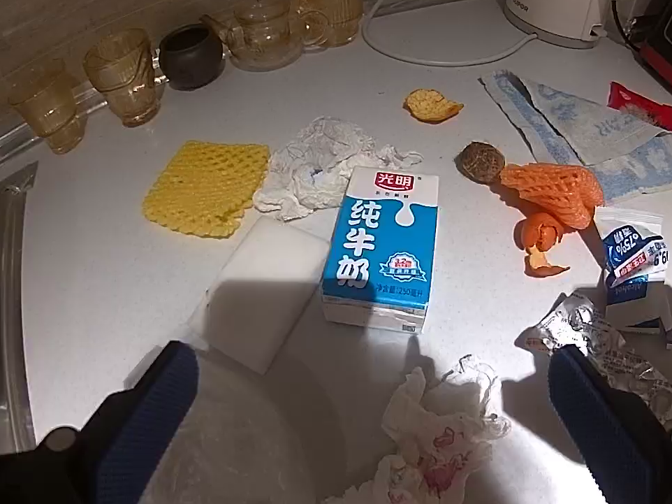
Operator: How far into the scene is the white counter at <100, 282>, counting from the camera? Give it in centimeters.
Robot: 29.6 centimeters.
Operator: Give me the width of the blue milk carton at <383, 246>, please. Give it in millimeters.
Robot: 64 millimeters.
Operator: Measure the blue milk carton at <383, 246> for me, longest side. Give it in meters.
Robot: 0.108 meters.
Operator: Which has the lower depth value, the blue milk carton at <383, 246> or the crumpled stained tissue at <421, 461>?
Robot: The crumpled stained tissue.
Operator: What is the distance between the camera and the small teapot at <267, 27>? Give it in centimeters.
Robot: 41.5 centimeters.
